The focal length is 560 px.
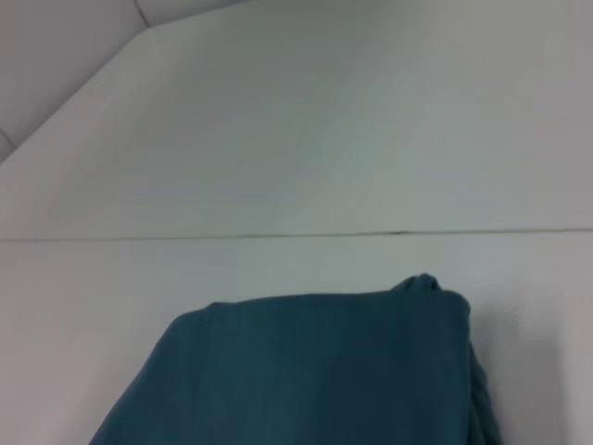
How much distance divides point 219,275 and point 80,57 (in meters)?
0.741

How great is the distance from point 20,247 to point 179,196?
20.2 centimetres

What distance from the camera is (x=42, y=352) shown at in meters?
0.474

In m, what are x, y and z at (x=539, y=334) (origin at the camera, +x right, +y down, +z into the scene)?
(0.131, 0.060, 0.312)

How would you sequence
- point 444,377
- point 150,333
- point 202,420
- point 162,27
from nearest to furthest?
1. point 444,377
2. point 202,420
3. point 150,333
4. point 162,27

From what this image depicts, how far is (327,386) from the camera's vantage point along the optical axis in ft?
0.999

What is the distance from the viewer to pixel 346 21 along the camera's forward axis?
2.461 ft

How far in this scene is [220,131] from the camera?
0.658 metres

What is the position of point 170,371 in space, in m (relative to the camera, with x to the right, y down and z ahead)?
(-0.083, 0.093, 0.358)

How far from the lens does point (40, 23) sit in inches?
37.73

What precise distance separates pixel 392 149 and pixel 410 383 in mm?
258

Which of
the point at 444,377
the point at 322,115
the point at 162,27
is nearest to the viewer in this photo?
the point at 444,377

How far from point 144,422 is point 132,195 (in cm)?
32.9

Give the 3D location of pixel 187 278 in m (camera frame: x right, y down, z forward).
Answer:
(-0.096, 0.045, 0.473)

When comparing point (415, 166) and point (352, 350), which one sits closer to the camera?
point (352, 350)

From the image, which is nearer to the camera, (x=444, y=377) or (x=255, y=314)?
(x=444, y=377)

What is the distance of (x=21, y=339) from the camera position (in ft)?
1.641

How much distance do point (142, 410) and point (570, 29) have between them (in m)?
0.490

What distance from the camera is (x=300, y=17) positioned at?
0.835 metres

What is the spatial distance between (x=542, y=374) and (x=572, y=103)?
0.809 feet

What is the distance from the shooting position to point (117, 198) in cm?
63.3

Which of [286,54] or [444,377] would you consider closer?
[444,377]

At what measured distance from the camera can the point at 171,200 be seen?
58.2 cm
